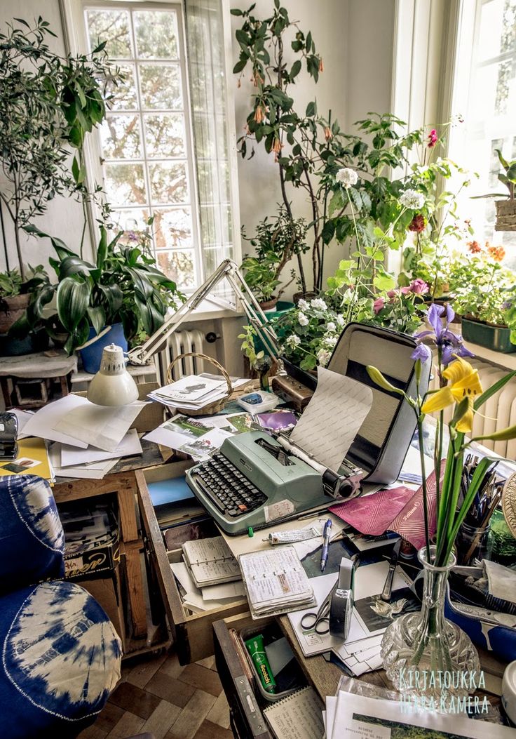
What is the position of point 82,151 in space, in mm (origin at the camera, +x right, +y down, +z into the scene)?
(-905, -1121, 2635)

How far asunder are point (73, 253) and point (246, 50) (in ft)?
4.44

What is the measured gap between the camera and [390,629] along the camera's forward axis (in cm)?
79

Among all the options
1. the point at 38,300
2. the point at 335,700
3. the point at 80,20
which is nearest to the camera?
the point at 335,700

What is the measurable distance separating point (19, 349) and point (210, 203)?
130cm

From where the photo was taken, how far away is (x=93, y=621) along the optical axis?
1.15 metres

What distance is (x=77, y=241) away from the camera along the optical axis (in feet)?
8.97

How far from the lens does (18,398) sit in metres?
2.23

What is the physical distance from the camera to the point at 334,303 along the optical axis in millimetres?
2055

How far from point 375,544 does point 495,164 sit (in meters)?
1.82

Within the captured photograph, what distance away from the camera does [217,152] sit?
266cm

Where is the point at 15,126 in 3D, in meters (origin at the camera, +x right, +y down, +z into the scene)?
(-1.02, -1.02, 2.14)

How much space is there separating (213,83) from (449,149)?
3.97ft

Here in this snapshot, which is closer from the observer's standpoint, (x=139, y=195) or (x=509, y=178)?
(x=509, y=178)

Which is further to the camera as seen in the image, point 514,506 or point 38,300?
point 38,300

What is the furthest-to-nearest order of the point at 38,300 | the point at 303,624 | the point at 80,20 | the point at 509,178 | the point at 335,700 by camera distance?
the point at 80,20 > the point at 38,300 > the point at 509,178 > the point at 303,624 > the point at 335,700

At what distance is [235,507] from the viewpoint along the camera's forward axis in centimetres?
111

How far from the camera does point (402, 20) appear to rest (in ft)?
7.27

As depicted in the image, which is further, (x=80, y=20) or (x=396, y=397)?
(x=80, y=20)

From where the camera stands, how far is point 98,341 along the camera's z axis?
87.3 inches

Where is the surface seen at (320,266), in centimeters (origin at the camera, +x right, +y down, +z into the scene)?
(36, -59, 294)

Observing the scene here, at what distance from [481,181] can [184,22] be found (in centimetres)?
186

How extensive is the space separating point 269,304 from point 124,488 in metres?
1.57
